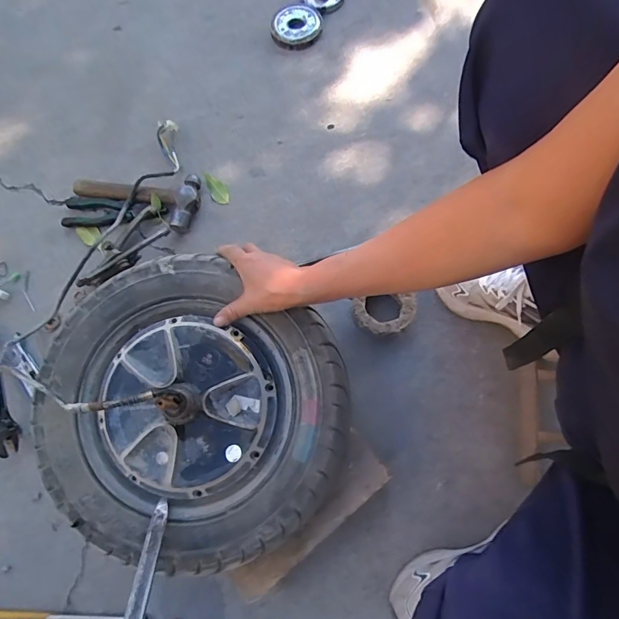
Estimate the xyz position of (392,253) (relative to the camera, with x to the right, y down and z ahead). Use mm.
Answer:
(84, -55, 424)

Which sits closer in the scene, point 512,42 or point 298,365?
point 512,42

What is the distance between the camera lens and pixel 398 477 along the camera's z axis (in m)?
0.616

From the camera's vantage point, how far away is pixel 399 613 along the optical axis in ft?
1.737

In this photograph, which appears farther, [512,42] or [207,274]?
[207,274]

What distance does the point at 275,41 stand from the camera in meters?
0.898

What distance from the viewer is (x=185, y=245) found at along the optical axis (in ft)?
2.412

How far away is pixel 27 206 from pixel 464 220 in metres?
0.791

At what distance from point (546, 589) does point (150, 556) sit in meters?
0.372

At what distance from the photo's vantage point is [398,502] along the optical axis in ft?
1.986

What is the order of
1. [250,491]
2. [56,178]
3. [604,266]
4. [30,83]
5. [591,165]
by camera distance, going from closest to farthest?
1. [604,266]
2. [591,165]
3. [250,491]
4. [56,178]
5. [30,83]

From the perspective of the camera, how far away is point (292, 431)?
0.485 metres

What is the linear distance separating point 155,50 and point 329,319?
2.278 ft

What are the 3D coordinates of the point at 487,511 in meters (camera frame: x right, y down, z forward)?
(0.267, 0.304, 0.594)

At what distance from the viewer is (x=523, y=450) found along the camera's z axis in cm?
60.7

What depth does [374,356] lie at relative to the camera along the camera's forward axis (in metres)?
0.680

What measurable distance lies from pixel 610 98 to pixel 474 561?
318mm

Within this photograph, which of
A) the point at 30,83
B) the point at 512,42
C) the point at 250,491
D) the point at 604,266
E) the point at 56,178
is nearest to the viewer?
the point at 604,266

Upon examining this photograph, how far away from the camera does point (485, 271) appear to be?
394 millimetres

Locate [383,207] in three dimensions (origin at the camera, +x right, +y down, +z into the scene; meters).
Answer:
(0.134, -0.183, 0.760)

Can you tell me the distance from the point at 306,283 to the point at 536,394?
423 millimetres

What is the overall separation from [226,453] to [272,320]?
0.556 feet

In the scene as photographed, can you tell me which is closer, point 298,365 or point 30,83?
point 298,365
